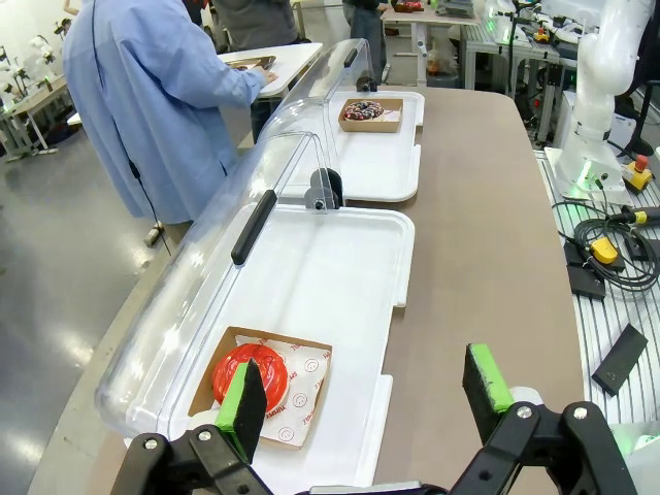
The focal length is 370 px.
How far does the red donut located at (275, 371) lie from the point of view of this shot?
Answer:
approx. 16.5 inches
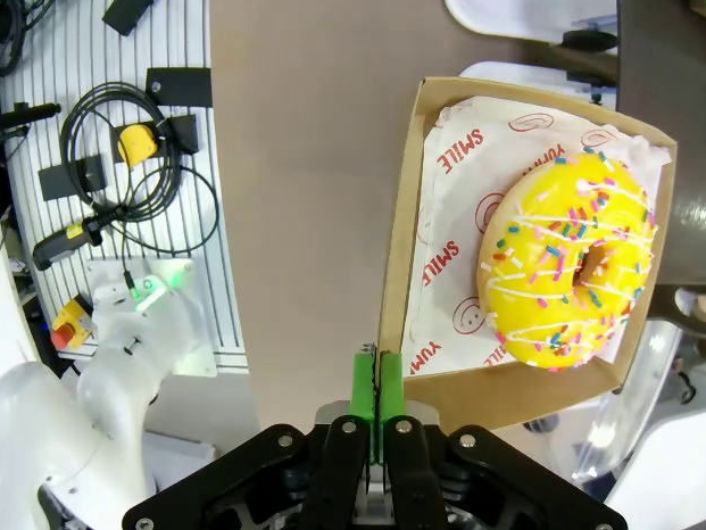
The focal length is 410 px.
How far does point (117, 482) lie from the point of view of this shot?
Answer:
approx. 15.3 inches
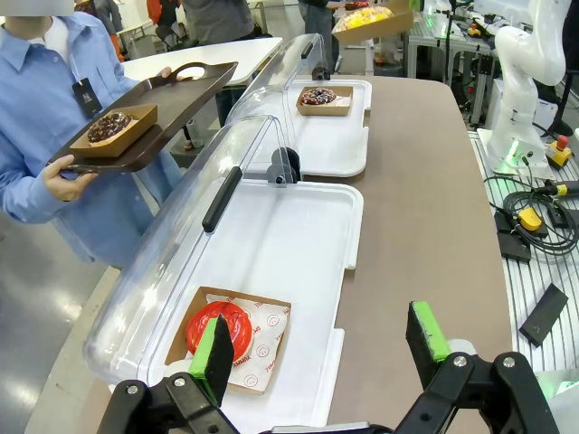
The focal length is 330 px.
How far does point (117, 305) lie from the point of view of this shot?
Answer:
approx. 12.2 inches
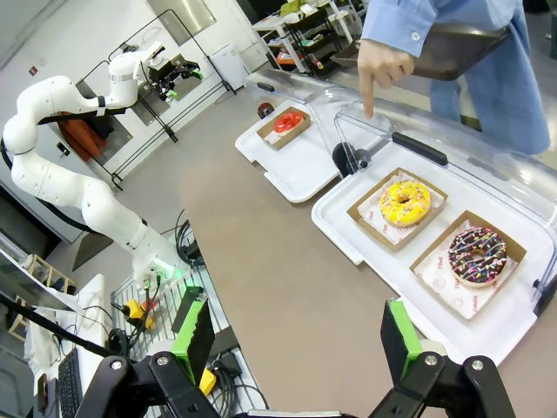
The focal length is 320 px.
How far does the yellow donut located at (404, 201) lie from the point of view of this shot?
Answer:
approx. 21.7 inches
